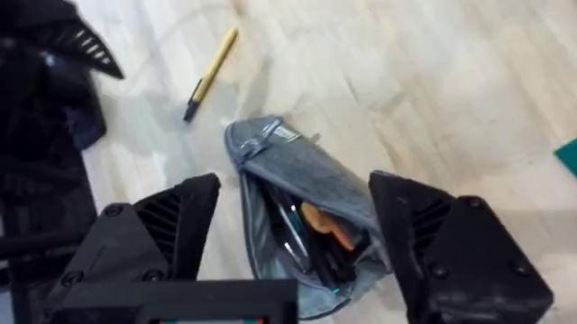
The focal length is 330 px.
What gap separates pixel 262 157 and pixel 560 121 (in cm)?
27.3

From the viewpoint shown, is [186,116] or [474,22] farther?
[186,116]

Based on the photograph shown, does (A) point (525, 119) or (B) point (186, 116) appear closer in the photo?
(A) point (525, 119)

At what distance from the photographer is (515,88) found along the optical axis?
0.312 m

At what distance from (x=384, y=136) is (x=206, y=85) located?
0.256m

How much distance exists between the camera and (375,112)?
1.198 feet

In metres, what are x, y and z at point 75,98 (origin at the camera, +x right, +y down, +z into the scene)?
(-0.362, -0.098, 0.549)

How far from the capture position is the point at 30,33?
0.251 metres

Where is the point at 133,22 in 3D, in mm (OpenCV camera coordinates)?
(-259, -222, 538)

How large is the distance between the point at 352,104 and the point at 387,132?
0.169 ft

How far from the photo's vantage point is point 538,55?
306 millimetres

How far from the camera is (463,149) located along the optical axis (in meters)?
0.326

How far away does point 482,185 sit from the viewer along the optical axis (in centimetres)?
31.7

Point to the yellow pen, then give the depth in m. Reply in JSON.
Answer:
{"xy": [210, 74], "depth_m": 0.457}

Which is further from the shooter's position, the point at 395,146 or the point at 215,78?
the point at 215,78

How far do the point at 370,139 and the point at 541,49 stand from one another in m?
0.177

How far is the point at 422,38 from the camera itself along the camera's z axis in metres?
0.350

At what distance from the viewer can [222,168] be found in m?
0.445
